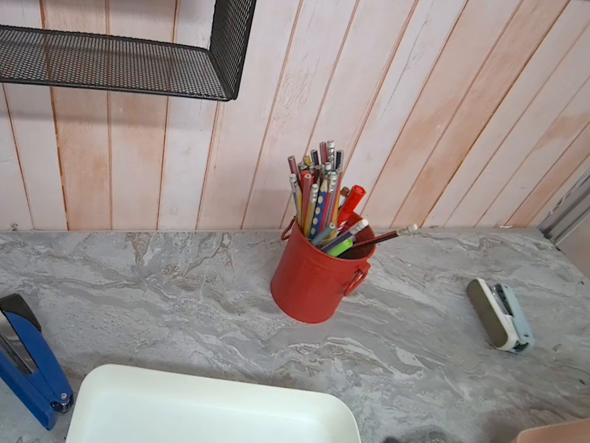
camera depth of the surface at column 94, row 276: 43.0 cm.
depth of the surface at column 475, row 202: 76.3 cm.
distance to the surface at column 395, row 417 minus distance to the surface at column 347, row 435: 6.6 cm.
viewer distance to the surface at column 241, row 434: 36.0 cm.
lens-to-surface at column 509, row 48 distance: 59.0 cm.
3D dist the surface at column 94, row 276 to the surface at column 241, row 434: 25.1 cm.
